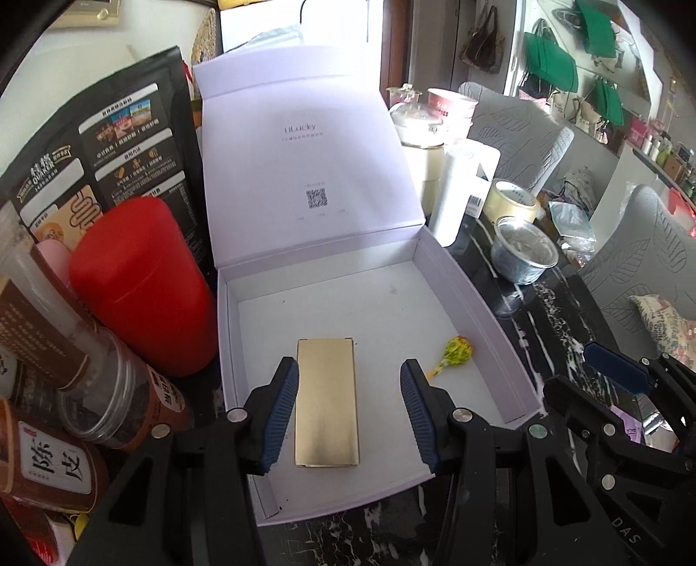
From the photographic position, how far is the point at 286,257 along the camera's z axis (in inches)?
9.96

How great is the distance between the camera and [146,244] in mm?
135

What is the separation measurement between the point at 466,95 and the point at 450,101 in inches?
17.07

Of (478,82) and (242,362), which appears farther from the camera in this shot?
(478,82)

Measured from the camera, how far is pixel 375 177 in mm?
264

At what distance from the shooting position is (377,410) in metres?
0.212

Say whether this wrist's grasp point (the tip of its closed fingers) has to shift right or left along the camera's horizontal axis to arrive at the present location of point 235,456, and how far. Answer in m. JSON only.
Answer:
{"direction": "left", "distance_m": 0.030}

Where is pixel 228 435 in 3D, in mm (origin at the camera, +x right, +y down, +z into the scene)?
(-36, 42, 67)

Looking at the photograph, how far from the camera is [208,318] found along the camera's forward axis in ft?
0.701

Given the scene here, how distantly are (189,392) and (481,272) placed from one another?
36.5 cm

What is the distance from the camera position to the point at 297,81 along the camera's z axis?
24.9cm

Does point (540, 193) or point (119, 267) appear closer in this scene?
point (119, 267)

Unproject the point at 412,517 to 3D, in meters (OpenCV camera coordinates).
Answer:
(0.052, 0.178, 0.154)

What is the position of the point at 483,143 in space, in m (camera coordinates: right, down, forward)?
(0.378, -0.417, 0.579)

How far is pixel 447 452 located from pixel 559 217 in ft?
6.090

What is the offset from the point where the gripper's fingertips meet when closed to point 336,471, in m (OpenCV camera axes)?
(-0.008, 0.105, 0.048)

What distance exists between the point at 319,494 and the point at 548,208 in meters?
1.955

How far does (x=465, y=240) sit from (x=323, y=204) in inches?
8.68

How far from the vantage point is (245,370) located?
0.230 metres

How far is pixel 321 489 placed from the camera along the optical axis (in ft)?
0.554

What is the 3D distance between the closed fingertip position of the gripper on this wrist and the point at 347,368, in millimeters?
68

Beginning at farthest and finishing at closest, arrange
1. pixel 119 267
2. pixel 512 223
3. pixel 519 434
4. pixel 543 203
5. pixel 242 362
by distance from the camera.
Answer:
pixel 543 203 > pixel 512 223 > pixel 242 362 > pixel 119 267 > pixel 519 434

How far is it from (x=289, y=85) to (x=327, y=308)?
274mm

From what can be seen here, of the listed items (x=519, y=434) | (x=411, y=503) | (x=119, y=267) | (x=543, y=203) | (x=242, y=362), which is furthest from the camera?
(x=543, y=203)

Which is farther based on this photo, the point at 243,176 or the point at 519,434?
the point at 243,176

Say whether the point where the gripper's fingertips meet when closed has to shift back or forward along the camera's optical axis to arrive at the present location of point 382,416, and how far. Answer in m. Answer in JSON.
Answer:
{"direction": "forward", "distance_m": 0.078}

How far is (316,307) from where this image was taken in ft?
0.901
